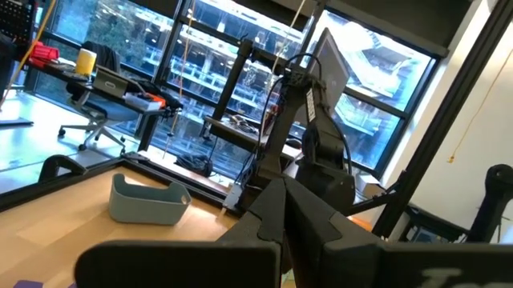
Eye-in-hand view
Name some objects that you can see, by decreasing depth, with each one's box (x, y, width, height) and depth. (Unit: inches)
cardboard box: [355, 174, 30, 24]; 122.8 in
black bag: [175, 154, 38, 24]; 120.8 in
office chair: [59, 42, 80, 112]; 107.0 in
yellow cup: [75, 49, 22, 27]; 79.8 in
laptop: [92, 66, 53, 32]; 73.0 in
computer monitor: [294, 28, 55, 97]; 47.6 in
gray plastic bin: [109, 174, 83, 51]; 18.8 in

